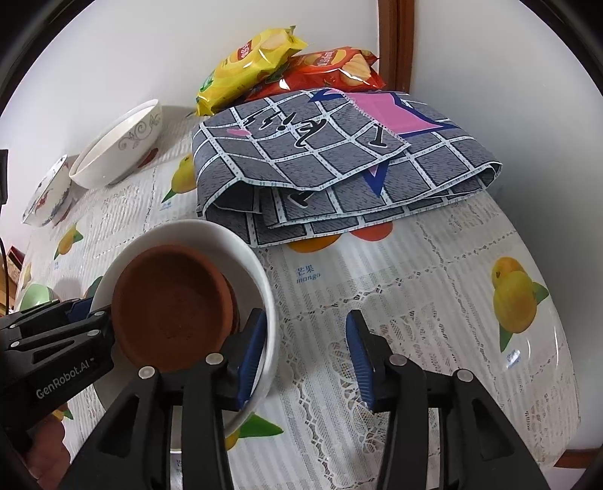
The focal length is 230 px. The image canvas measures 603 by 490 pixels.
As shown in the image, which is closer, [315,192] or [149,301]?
[149,301]

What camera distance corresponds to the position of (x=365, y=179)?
0.564 feet

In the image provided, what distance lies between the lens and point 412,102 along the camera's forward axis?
0.199 m

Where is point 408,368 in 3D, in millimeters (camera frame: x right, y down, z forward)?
(36, 39, 69)

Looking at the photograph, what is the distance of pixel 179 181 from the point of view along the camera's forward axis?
23.0 centimetres

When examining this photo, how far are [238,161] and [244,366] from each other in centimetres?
12.1

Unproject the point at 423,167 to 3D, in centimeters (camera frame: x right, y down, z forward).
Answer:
(9.6, -7.4, 16.4)

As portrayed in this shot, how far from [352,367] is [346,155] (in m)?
0.158

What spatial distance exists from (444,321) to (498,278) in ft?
0.222

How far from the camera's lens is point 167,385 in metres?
0.063

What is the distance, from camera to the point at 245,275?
11.8 cm

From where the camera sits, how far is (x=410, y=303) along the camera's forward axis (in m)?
0.142

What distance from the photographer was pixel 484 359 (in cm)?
11.4

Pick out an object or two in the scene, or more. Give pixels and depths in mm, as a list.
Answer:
- dish [170, 305]: 116 mm

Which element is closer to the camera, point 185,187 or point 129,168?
point 185,187

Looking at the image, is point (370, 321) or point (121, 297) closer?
point (121, 297)

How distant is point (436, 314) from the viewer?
13.6 centimetres

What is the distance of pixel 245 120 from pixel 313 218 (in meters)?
0.145
